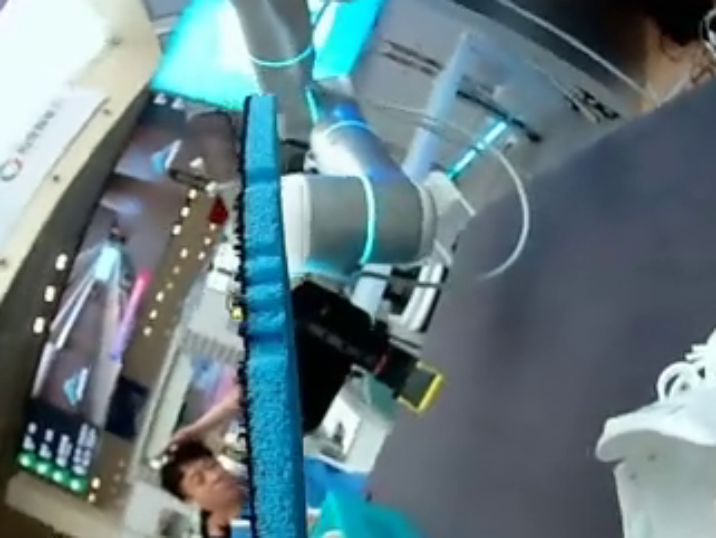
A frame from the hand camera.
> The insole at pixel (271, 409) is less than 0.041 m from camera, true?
no
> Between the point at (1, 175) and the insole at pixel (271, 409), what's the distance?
approximately 7.13 m
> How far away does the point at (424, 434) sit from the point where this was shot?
approximately 0.81 m
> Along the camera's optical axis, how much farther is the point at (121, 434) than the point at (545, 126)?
approximately 3.14 m
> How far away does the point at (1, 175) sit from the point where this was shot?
approximately 5.11 m
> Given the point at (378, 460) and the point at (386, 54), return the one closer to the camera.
the point at (378, 460)
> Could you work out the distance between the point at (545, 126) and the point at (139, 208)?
approximately 5.65 m
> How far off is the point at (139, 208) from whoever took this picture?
approximately 6.46 m
